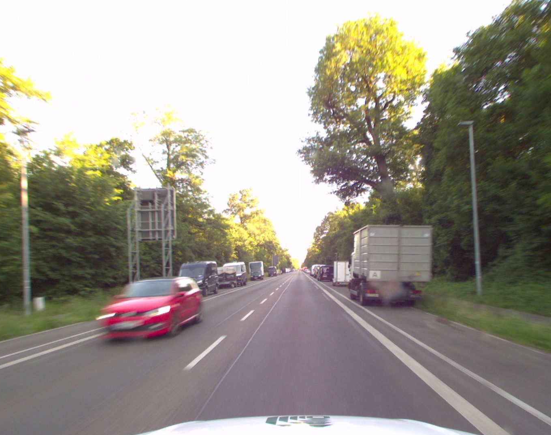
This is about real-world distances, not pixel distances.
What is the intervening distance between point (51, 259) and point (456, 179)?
24.1 metres

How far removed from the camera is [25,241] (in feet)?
74.0

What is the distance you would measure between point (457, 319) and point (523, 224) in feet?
27.5

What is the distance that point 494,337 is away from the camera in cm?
843

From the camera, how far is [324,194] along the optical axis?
38.7 meters

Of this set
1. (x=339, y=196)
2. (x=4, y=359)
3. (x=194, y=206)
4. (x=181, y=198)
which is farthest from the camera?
(x=181, y=198)

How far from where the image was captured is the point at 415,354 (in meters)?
6.71

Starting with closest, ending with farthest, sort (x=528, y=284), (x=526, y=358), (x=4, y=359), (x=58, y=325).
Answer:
(x=526, y=358) < (x=4, y=359) < (x=58, y=325) < (x=528, y=284)

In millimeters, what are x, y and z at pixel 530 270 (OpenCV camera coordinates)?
(11350, 2349, 16784)

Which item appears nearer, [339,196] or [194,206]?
[339,196]

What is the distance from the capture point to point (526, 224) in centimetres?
1713

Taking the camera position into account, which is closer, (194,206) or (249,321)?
(249,321)

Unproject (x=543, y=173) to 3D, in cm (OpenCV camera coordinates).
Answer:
(1253, -198, 1812)

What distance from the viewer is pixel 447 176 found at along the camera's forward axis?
2350cm

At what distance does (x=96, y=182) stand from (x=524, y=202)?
75.1 feet

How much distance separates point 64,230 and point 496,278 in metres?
23.3

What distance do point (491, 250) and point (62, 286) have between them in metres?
25.5

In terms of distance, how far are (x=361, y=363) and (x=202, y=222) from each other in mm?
43248

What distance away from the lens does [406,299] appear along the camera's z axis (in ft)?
49.0

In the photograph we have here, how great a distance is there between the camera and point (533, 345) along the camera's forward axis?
7464mm

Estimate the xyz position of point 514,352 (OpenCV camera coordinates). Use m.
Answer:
(4.42, 2.46, 6.81)

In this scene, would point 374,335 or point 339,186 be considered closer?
point 374,335

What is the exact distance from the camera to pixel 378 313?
517 inches
